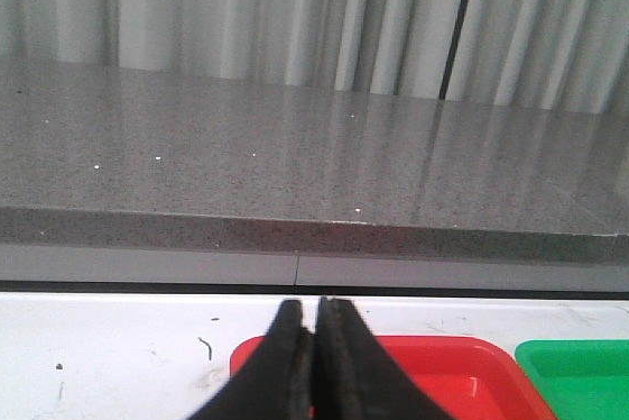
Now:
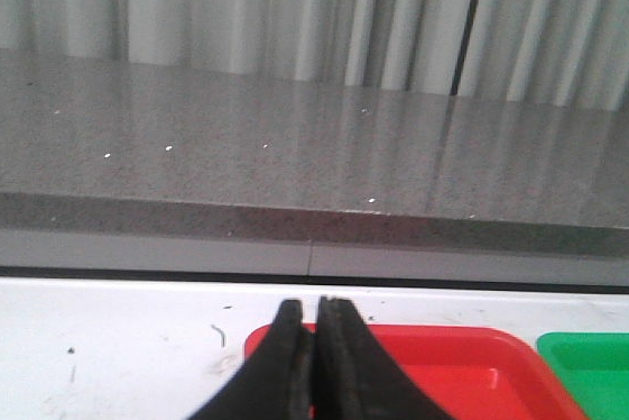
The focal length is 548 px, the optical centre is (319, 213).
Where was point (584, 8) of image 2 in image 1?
[571, 11]
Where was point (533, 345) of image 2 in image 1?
[511, 353]
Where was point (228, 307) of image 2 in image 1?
[215, 319]
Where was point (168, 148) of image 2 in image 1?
[158, 158]
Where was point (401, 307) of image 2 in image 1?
[386, 315]
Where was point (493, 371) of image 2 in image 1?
[473, 379]
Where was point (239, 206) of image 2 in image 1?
[226, 218]
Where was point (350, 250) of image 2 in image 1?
[336, 260]
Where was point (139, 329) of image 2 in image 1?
[128, 341]
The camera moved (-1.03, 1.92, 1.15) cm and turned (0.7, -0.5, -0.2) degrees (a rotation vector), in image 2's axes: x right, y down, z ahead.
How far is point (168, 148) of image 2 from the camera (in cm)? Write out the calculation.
Same point in image 1: (158, 158)
Lens distortion: small
Corrected for the turn = (158, 158) rotated by (-0.7, 0.5, 0.2) degrees = (164, 164)
Shift in y = 164 - 148 = 16 px
Pixels from centre = 164 - 213 = -49 px
Depth = (focal length * move down - pixels from centre * move ahead) / shift = (548 * 1.92 - (-49) * 1.15) / 16 = (1052.16 - (-56.35)) / 16 = 1108.51 / 16 = 69.3 cm
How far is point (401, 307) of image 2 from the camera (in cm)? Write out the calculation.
Same point in image 1: (386, 315)
Lens distortion: small
Corrected for the turn = (386, 315) rotated by (-0.7, 0.5, 0.2) degrees = (391, 322)
Shift in y = 322 - 307 = 15 px
Pixels from centre = 322 - 213 = 109 px
Depth = (focal length * move down - pixels from centre * move ahead) / shift = (548 * 1.92 - 109 * 1.15) / 15 = (1052.16 - 125.35) / 15 = 926.81 / 15 = 61.8 cm
